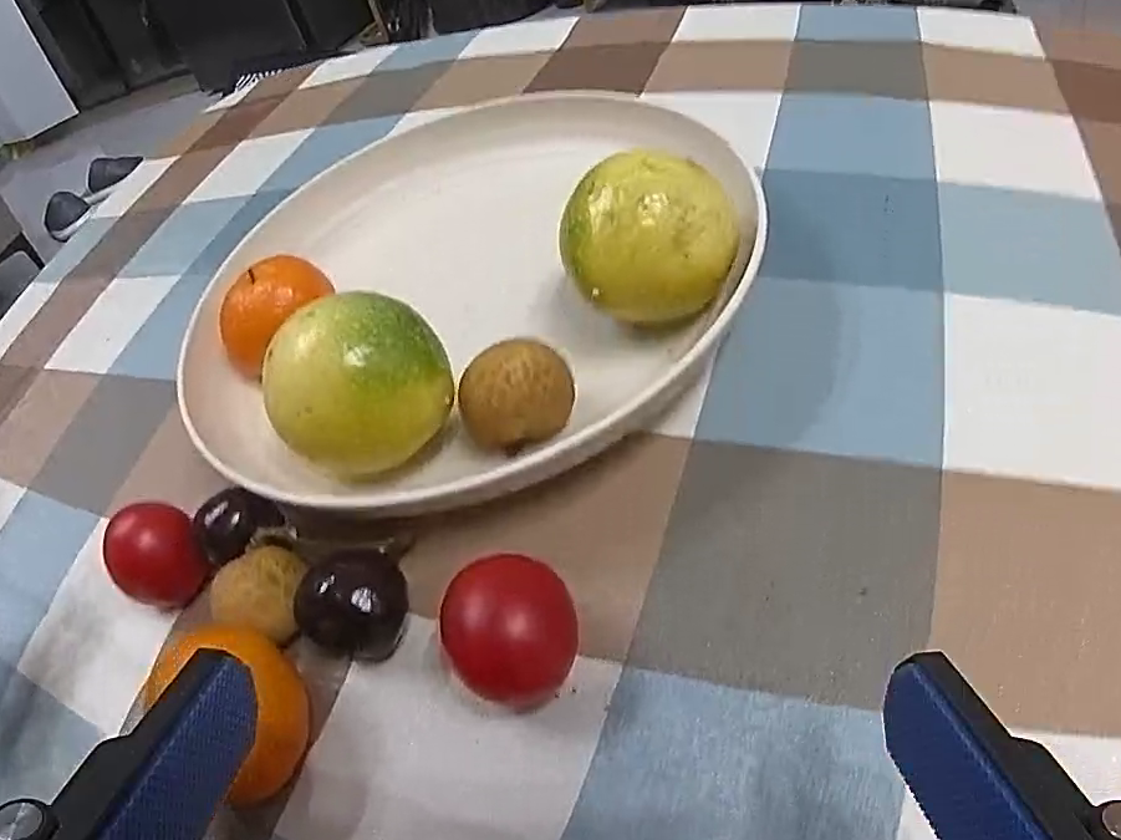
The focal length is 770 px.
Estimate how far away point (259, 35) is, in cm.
200.2
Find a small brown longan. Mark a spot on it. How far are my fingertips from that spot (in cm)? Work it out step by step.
Where the fingertips would meet: pixel (578, 659), depth ≈ 12.9 cm
Small brown longan: pixel (514, 395), depth ≈ 21.6 cm
Ahead = object depth − fingertip depth = 21.6 − 12.9 = 8.7 cm
Right of the fingertips ≈ -1.7 cm
Down from the fingertips ≈ -5.2 cm
Total distance = √(ahead² + right² + down²) = √(8.7² + (-1.7)² + (-5.2)²) = 10.3 cm
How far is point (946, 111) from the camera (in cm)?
30.7
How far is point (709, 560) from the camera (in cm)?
20.1
